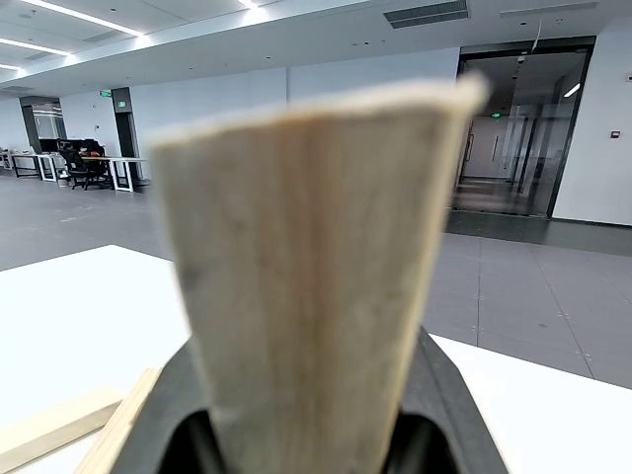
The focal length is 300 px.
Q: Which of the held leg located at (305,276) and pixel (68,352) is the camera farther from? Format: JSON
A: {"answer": "pixel (68,352)"}
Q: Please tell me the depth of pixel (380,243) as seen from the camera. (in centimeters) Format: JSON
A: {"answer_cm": 5.2}
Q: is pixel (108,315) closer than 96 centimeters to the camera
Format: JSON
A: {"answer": true}
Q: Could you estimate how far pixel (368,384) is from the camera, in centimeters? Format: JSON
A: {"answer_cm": 6.1}
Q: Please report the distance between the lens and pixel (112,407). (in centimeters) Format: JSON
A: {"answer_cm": 27.6}
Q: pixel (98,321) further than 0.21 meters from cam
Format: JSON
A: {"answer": true}
